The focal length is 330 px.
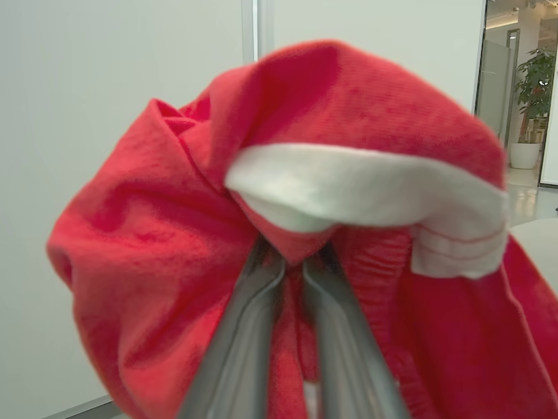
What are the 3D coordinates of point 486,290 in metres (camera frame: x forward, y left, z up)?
(0.080, -0.051, -0.020)

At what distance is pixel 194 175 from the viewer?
0.081 meters

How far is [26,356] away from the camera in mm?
625

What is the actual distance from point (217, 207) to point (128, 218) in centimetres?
2.4

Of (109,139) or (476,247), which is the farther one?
(109,139)

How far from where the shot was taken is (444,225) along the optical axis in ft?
0.234

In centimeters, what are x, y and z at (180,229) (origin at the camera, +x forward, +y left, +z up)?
(8.7, 2.6, -0.5)

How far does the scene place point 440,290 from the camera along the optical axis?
0.278ft

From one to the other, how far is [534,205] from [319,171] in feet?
11.137

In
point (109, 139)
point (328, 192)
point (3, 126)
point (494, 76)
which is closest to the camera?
point (328, 192)

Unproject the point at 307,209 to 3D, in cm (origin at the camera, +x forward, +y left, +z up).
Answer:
(6.9, -0.6, 0.0)

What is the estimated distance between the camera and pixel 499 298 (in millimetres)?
79

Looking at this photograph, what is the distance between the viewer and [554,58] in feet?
10.808

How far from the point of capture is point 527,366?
8.0cm

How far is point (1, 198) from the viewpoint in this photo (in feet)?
1.833

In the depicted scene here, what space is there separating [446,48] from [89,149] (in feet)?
3.897

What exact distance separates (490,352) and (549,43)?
477.1cm

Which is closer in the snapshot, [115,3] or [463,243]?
[463,243]

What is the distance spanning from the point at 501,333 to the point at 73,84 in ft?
2.310

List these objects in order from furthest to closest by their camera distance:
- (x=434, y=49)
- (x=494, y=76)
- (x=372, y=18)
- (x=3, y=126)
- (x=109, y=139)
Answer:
(x=494, y=76) → (x=434, y=49) → (x=372, y=18) → (x=109, y=139) → (x=3, y=126)

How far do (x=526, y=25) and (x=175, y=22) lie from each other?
14.806 feet

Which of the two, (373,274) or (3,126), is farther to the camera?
(3,126)

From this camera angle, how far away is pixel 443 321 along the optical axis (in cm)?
8.9
